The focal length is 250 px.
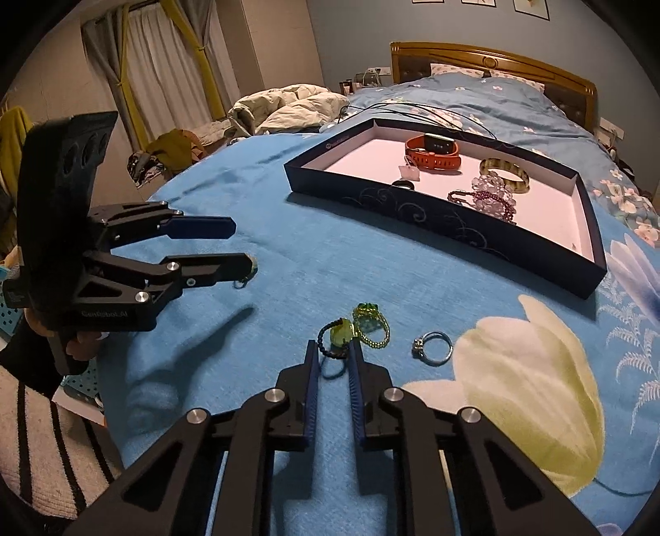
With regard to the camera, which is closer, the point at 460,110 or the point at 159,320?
the point at 159,320

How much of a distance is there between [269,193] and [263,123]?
25.15 inches

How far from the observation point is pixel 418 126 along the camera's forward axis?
0.28 meters

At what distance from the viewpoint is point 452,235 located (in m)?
0.17

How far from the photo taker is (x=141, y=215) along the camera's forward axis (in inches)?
5.67

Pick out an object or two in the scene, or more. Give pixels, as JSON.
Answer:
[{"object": "green ring", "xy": [368, 323]}, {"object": "black-corded yellow ring", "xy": [339, 335]}, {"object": "silver ring", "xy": [433, 347]}]

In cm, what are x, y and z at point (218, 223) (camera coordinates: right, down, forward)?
(-8.7, -4.8, 17.7)

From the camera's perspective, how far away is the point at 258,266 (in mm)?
186

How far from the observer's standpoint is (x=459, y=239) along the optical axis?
168mm

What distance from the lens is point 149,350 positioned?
0.15 metres

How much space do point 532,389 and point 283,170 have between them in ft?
1.10

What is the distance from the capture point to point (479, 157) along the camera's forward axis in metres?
0.25

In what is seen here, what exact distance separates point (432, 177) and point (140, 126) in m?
2.53

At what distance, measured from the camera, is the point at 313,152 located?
258 millimetres

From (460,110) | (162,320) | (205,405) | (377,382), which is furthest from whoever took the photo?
(460,110)

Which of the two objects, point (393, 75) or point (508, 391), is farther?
point (393, 75)

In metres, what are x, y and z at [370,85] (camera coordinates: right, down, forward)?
(0.385, -1.988, 1.915)

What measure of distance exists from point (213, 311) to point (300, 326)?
2.69 inches
